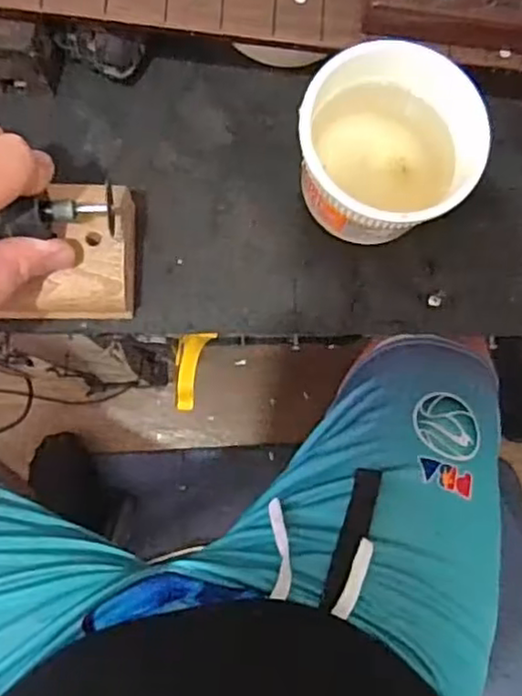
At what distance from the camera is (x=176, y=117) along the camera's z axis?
1.325 ft

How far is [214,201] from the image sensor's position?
1.302 ft

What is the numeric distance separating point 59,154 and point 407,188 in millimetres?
205

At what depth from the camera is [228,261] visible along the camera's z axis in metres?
0.392

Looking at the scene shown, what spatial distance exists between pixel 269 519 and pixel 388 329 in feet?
0.804

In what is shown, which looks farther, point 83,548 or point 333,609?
point 83,548

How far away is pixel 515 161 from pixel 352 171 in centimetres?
10.2

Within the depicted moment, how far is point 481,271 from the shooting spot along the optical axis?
40.7cm

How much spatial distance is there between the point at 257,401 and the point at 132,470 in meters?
0.232

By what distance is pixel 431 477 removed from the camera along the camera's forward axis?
21.98 inches

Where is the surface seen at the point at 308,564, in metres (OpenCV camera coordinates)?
(0.038, 0.170, 0.533)

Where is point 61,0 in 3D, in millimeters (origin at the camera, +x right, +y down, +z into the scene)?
(-100, -175, 336)

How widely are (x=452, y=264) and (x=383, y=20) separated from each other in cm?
14.7

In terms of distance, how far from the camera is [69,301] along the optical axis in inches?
13.70

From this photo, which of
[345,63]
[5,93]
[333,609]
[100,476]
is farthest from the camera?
[100,476]

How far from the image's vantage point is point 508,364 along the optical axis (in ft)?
3.398

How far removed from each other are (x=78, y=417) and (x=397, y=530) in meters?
0.690

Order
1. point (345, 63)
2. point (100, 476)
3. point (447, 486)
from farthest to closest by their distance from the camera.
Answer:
point (100, 476) → point (447, 486) → point (345, 63)

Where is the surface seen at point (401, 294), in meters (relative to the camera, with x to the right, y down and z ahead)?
(0.085, -0.032, 0.402)

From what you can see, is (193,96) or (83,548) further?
(83,548)

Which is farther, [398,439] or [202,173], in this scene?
[398,439]

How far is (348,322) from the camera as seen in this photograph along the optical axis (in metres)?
0.396

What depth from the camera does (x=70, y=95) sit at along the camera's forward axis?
1.317ft
